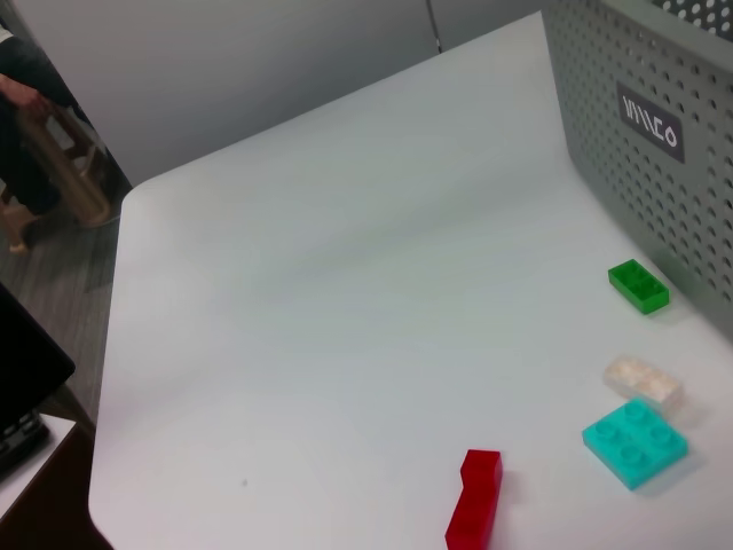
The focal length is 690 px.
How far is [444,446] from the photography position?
0.34 metres

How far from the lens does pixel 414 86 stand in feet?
2.15

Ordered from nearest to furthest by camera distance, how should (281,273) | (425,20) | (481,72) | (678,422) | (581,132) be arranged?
(678,422) → (581,132) → (281,273) → (481,72) → (425,20)

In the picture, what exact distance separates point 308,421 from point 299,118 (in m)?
0.39

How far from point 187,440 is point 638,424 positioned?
0.814 ft

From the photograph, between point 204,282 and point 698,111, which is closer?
point 698,111

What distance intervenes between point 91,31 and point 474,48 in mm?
386

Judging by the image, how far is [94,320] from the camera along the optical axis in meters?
1.93

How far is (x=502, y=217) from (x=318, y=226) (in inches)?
5.73

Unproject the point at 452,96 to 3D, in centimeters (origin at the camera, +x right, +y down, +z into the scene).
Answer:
(7.0, -16.1, 61.3)

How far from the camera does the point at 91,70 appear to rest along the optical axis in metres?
0.73

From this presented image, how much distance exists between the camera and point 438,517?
31.7 cm

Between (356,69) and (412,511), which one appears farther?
(356,69)

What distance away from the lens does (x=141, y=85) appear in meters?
0.75

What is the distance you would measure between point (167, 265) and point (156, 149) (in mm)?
284

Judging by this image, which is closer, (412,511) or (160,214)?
(412,511)

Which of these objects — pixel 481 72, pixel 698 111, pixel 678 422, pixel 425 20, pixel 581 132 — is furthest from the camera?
pixel 425 20

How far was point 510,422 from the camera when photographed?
1.125 ft

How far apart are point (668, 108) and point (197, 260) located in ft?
1.24

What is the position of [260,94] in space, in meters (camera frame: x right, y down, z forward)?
(-0.125, -0.204, 0.771)

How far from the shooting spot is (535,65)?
60.3 centimetres

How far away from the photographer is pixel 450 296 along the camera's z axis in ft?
1.39

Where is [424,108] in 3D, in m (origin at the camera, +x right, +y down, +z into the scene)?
(0.045, -0.151, 0.615)
